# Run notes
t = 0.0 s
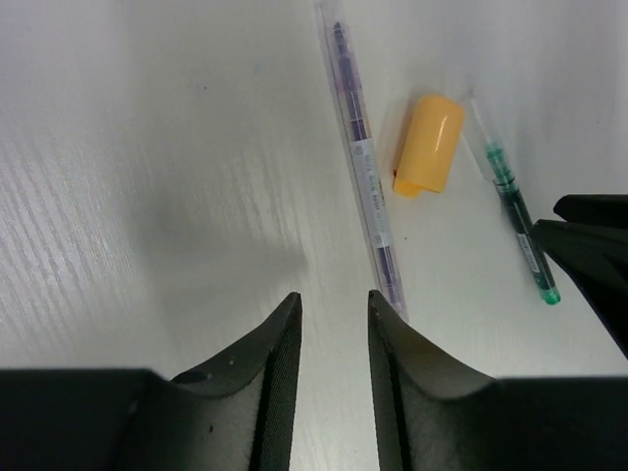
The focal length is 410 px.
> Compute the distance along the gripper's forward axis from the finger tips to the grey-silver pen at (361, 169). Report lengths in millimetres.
Roughly 60 mm.
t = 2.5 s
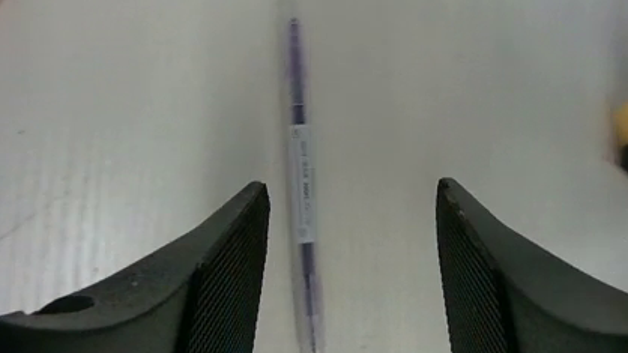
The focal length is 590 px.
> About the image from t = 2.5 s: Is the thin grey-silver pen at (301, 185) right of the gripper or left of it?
Left.
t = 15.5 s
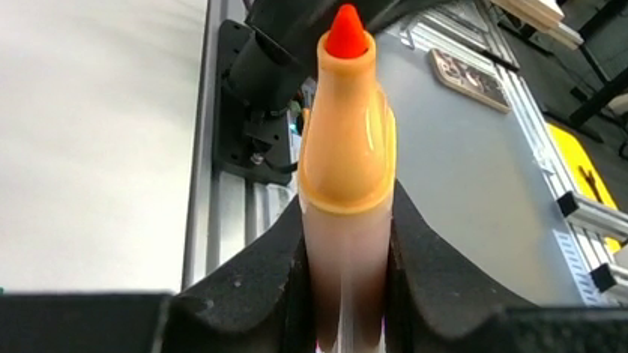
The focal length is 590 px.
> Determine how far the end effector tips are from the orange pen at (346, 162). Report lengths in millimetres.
Roughly 66 mm.
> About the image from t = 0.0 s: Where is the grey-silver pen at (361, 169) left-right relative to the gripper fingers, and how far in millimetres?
13 mm right.
